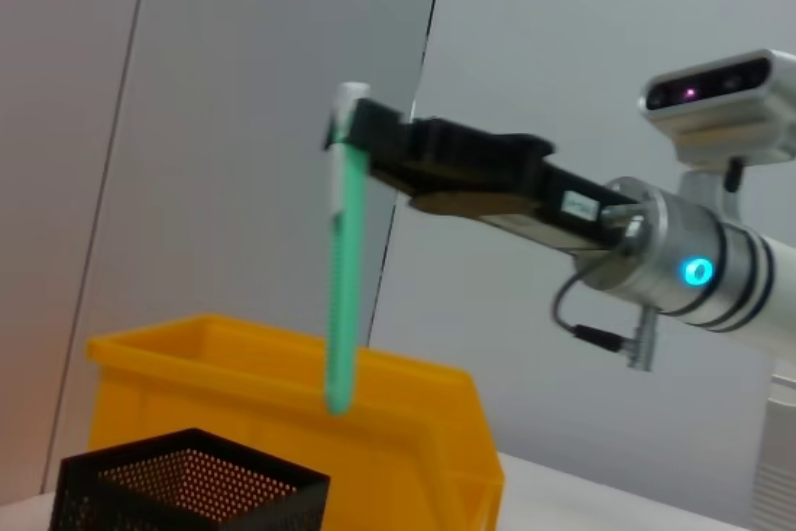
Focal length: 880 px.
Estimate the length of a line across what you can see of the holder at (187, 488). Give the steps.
Actual size ≈ 9.8 cm
Opposite edges: (58, 479), (329, 479)
Size in the image = 329 - 58 = 271 px
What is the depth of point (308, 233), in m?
0.798
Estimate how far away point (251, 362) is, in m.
0.579
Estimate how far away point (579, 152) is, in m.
0.911
